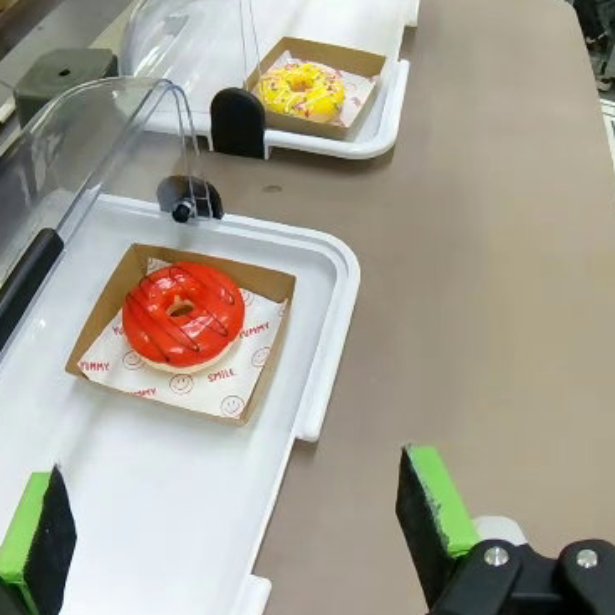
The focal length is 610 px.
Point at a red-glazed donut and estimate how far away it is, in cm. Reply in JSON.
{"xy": [183, 312], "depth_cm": 45.9}
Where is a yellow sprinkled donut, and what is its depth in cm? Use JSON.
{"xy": [295, 89], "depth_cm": 62.3}
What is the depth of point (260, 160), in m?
0.60
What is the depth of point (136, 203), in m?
0.55
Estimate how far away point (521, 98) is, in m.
0.64
